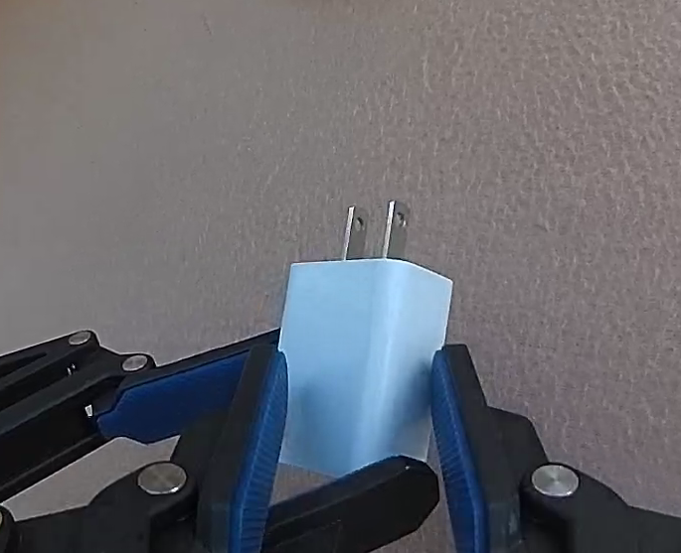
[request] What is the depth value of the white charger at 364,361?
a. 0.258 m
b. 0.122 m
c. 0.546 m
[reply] b.
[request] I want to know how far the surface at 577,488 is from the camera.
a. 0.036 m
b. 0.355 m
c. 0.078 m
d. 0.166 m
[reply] c.
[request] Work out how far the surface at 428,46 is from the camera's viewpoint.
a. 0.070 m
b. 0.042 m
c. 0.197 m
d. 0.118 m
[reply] c.
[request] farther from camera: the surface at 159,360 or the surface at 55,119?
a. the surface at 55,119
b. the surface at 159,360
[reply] a.
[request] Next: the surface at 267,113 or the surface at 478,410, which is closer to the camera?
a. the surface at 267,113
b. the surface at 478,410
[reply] b.
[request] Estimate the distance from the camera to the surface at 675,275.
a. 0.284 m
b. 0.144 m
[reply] b.
